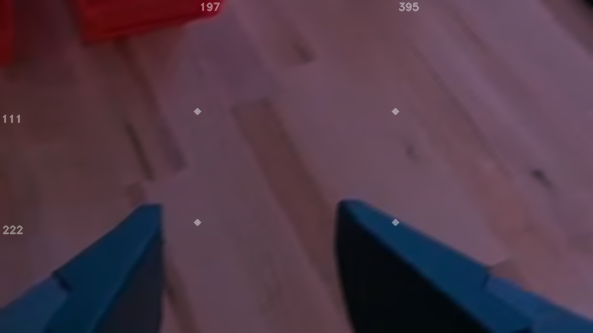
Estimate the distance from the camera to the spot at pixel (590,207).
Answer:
443 millimetres.
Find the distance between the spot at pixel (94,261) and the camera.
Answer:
75 millimetres.
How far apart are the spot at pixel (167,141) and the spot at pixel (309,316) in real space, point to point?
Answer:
134 millimetres.
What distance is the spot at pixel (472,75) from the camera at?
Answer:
475 millimetres.
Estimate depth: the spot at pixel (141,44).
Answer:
378 millimetres.
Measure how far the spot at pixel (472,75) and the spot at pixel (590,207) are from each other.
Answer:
127 millimetres.
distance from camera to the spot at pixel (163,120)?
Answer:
353 millimetres.
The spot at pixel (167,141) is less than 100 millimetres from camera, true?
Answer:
No.
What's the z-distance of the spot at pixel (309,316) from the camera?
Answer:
324 millimetres.
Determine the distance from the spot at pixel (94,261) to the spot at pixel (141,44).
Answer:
329 millimetres.
